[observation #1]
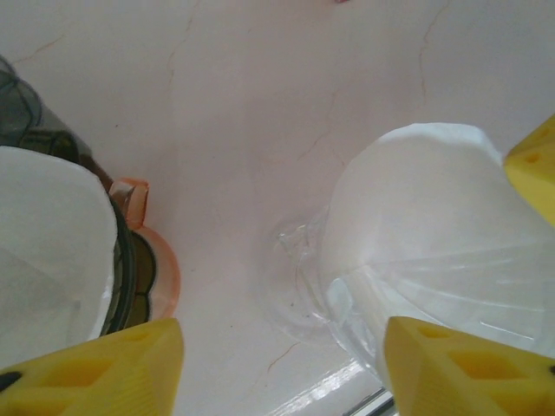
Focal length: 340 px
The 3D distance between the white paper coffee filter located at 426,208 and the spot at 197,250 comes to 198mm.
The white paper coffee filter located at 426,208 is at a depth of 160mm.
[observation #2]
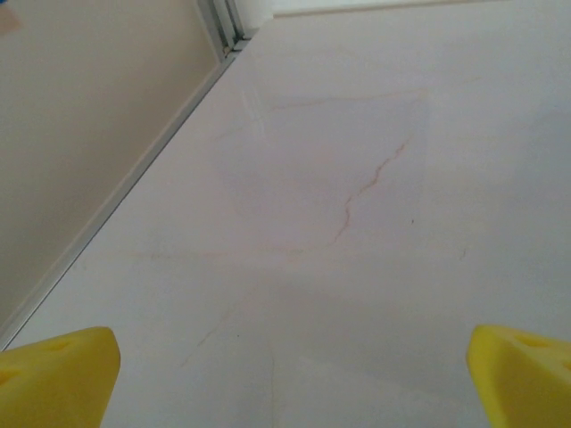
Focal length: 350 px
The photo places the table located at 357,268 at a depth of 199mm.
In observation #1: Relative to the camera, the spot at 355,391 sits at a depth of 291mm.
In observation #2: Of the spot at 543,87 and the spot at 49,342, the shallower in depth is the spot at 49,342.
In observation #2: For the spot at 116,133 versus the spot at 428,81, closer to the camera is the spot at 428,81.
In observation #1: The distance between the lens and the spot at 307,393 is 284mm.
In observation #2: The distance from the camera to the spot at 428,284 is 183mm.
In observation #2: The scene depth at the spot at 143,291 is 223mm.
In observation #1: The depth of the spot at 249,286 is 296mm.
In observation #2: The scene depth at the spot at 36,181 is 297mm.
